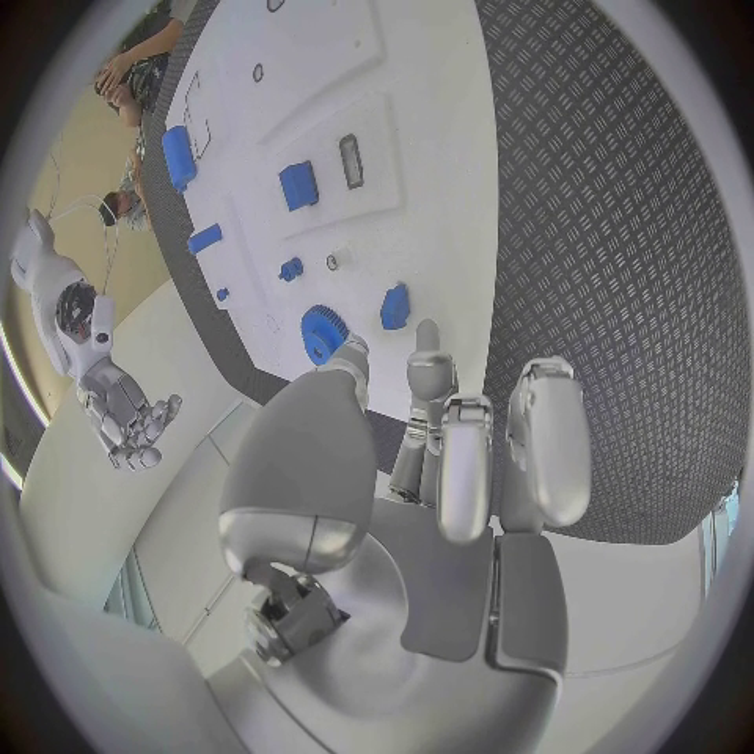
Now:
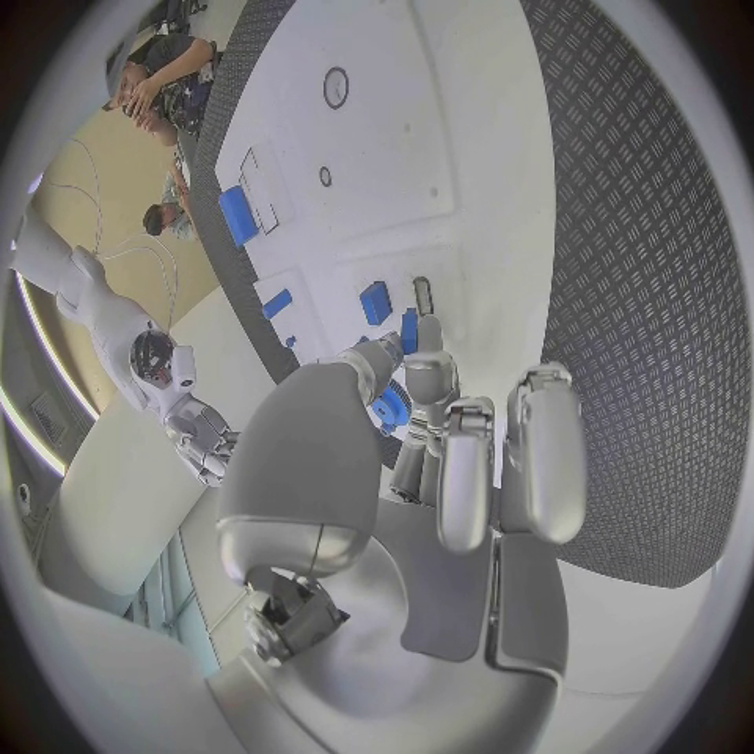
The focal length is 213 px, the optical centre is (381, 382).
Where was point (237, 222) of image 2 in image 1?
[178, 163]
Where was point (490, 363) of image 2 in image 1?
[437, 237]
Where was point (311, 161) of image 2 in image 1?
[248, 65]
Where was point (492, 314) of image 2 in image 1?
[432, 164]
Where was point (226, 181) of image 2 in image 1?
[173, 122]
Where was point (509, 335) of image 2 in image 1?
[456, 187]
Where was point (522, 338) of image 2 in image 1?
[472, 188]
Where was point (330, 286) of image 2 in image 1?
[259, 203]
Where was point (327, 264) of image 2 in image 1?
[256, 176]
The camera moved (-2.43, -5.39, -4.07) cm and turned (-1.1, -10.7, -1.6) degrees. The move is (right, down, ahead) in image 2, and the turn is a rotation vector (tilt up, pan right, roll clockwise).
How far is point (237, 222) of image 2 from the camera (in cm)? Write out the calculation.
Match in image 1: (178, 163)
Lens distortion: too large to triangulate
Depth by eye ≈ 19.8 cm
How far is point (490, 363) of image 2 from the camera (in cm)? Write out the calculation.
Match in image 1: (437, 237)
Lens distortion: too large to triangulate
Depth by eye ≈ 13.6 cm
